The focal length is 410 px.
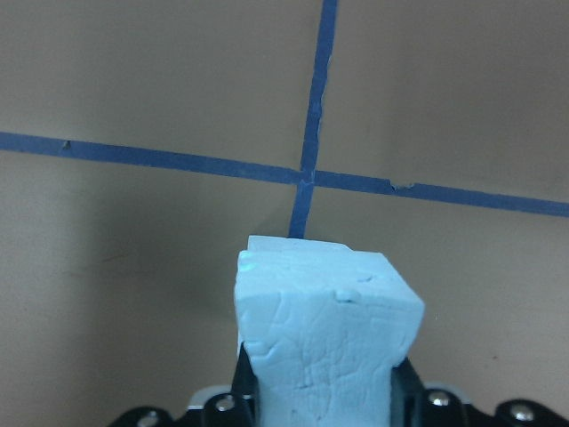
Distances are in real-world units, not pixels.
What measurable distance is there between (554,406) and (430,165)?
20.5 centimetres

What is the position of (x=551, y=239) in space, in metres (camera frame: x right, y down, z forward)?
(0.181, 0.017, 0.281)

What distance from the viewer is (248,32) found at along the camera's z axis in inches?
9.30

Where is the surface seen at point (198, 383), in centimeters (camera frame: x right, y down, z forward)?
(-5.5, 10.6, 25.8)

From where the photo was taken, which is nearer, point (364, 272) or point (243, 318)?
point (243, 318)

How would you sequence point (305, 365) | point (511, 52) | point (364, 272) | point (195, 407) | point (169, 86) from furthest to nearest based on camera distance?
point (511, 52) → point (169, 86) → point (364, 272) → point (305, 365) → point (195, 407)

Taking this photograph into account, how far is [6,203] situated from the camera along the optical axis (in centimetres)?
22.9

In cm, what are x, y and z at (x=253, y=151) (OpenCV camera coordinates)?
(-2.0, -3.8, 24.5)

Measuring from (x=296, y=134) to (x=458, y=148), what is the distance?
0.10 meters

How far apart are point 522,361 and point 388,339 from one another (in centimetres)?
21.2

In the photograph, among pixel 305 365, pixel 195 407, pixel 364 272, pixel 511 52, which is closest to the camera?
pixel 195 407

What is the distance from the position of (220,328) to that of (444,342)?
15.1 cm

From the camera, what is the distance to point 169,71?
9.17 inches

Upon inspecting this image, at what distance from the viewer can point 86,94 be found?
0.749ft

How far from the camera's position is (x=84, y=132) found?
231 millimetres

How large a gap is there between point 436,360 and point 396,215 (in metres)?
0.10

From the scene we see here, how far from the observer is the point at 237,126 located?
0.24 m

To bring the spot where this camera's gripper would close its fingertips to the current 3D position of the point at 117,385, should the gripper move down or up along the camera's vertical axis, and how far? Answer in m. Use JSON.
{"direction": "down", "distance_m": 0.047}

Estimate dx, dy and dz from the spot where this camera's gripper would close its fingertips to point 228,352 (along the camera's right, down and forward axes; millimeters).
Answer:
(-49, 29, 98)

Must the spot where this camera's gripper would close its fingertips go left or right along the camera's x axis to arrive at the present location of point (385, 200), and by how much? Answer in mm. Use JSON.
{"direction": "right", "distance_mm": 50}

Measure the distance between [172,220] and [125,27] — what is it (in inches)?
4.33

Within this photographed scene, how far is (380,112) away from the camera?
0.830 feet

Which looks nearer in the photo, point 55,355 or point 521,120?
point 55,355

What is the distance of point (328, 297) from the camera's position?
13.7cm

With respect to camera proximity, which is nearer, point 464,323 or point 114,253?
point 114,253

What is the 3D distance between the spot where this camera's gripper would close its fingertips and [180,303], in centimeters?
11.9

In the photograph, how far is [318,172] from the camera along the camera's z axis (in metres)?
0.25
